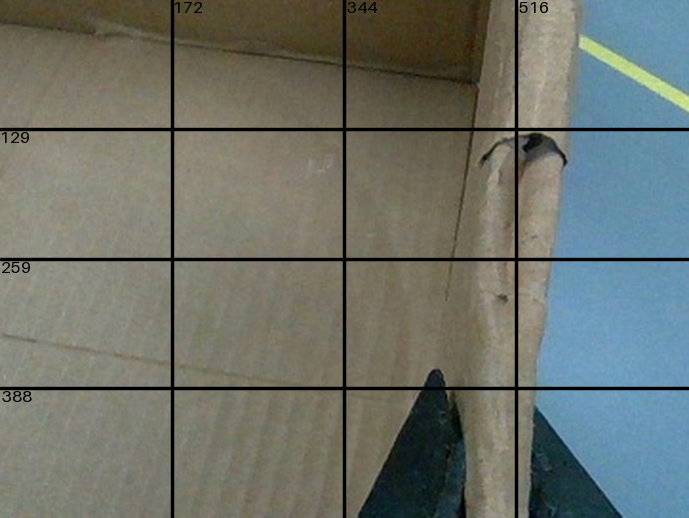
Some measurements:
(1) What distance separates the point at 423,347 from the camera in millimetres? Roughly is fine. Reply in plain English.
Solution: Close to 268 millimeters.
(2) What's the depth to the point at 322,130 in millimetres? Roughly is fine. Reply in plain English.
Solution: It's 311 millimeters away.
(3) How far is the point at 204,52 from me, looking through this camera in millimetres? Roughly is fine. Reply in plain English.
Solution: Depth: 335 millimeters.
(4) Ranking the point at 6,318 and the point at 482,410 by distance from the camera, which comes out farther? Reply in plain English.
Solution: The point at 6,318 is the more distant one.
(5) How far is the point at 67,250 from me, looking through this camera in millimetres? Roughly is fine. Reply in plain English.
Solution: I'd say 292 millimeters.
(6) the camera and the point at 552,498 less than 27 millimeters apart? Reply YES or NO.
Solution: NO.
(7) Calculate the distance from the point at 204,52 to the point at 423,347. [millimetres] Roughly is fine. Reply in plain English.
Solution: Estimated: 165 millimeters.
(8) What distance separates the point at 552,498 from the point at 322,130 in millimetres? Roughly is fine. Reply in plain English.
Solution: About 256 millimeters, straight-line.
